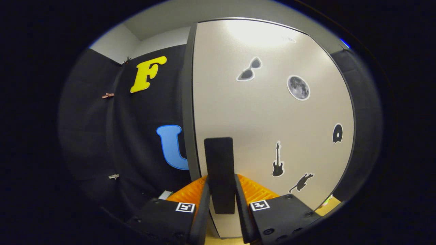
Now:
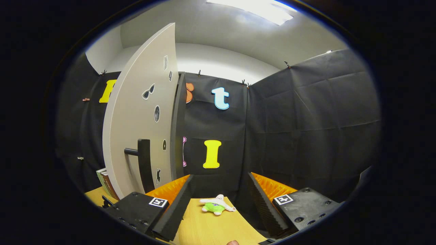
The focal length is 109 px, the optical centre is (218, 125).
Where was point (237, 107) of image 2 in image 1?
hidden
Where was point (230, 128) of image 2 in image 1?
hidden
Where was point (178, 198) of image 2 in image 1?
on the gripper
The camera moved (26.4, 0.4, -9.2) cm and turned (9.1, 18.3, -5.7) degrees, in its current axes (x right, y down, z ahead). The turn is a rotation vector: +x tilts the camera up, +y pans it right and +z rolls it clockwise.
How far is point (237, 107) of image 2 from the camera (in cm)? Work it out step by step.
Match in image 1: hidden, so can't triangulate
Estimated depth ≈ 113.0 cm
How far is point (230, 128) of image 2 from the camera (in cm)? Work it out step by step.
Match in image 1: hidden, so can't triangulate
Estimated depth ≈ 107.4 cm
